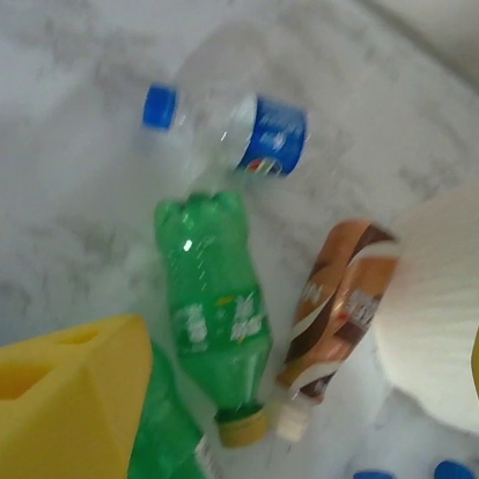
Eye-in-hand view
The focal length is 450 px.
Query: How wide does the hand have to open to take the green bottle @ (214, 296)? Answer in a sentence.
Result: The green bottle @ (214, 296) measures 56 millimetres across.
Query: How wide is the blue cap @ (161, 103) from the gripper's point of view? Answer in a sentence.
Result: Measured across, the blue cap @ (161, 103) comes to 21 millimetres.
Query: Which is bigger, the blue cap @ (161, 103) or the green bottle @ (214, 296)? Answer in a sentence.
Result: Of the green bottle @ (214, 296) and the blue cap @ (161, 103), the one you would call bigger is the green bottle.
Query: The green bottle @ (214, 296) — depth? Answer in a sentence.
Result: In camera coordinates, the green bottle @ (214, 296) has a depth of 271 millimetres.
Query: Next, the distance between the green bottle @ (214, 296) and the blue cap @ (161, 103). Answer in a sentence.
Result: Going straight from the green bottle @ (214, 296) to the blue cap @ (161, 103) covers 136 millimetres.
